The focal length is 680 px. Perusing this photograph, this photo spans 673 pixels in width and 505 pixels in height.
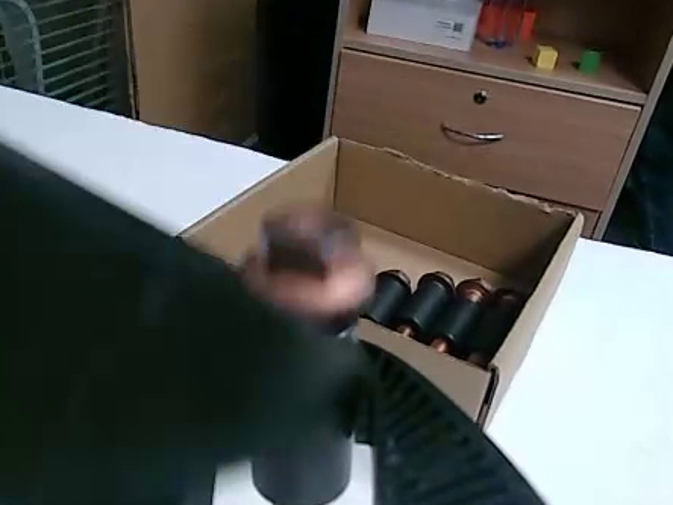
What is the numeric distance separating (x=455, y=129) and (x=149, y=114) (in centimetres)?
55.5

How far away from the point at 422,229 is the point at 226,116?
1.176 metres

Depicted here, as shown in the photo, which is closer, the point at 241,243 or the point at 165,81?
the point at 241,243

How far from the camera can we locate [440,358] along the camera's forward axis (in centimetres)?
26.2

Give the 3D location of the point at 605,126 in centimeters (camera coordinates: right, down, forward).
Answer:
(42.3, -19.8, 108.8)

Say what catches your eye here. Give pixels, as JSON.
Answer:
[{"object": "sleeve", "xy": [300, 443]}]

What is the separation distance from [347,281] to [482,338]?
237 millimetres

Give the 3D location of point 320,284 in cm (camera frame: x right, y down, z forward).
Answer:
(-0.2, 0.5, 9.6)

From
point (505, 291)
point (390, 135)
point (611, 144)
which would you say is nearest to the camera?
point (505, 291)

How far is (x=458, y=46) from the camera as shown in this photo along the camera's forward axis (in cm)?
118.4

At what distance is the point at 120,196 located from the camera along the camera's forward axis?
1.402 feet

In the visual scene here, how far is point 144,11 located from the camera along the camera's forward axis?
3.783 feet

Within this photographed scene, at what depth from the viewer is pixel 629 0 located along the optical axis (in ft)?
3.973

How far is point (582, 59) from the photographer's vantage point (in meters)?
1.132

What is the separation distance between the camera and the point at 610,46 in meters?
1.261

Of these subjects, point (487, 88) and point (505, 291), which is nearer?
point (505, 291)

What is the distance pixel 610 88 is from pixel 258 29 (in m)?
0.788

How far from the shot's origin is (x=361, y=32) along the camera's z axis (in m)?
1.215
